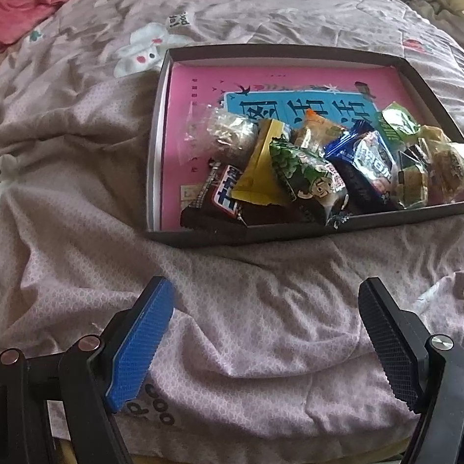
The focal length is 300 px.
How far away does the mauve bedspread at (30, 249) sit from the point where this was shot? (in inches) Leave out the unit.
6.7

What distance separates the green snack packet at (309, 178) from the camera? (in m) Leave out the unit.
0.190

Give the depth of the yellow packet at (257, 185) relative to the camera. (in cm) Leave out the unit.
19.5

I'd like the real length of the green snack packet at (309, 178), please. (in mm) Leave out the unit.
66

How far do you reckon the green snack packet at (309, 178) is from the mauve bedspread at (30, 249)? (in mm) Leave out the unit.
207

